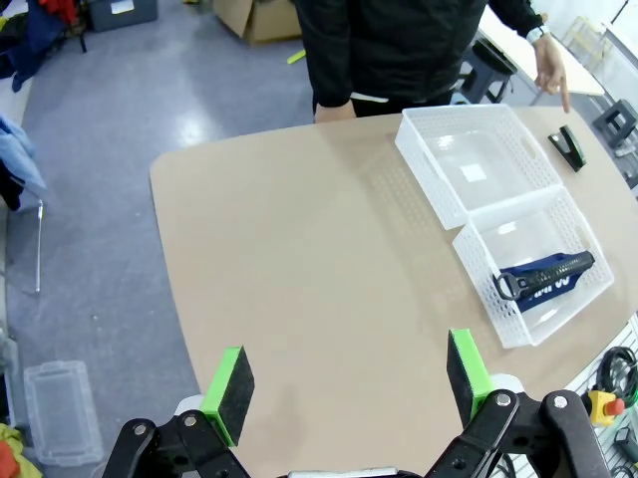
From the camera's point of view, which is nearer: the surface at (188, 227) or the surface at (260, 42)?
The surface at (188, 227).
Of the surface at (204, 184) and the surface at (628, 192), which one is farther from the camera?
The surface at (628, 192).
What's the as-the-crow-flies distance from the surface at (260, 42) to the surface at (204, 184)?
2010mm.
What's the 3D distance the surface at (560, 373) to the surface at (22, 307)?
1796mm.
